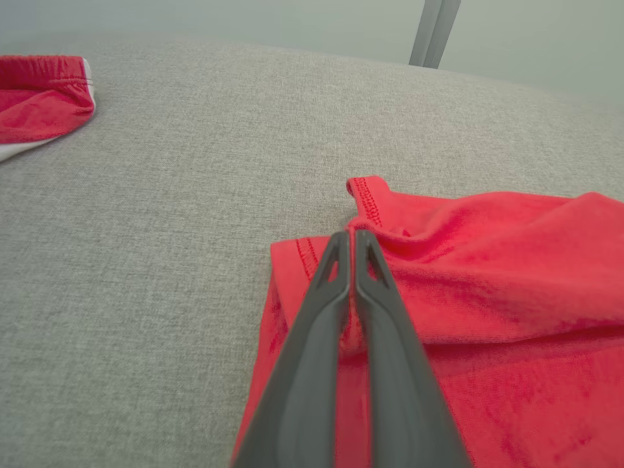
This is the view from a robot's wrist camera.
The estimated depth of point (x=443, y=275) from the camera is 13 cm.
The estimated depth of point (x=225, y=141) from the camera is 21 cm.
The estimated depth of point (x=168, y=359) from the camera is 13 cm.
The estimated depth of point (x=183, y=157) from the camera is 19 cm.
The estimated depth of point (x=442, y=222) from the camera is 15 cm.
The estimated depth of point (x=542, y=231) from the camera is 15 cm.
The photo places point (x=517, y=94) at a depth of 30 cm.
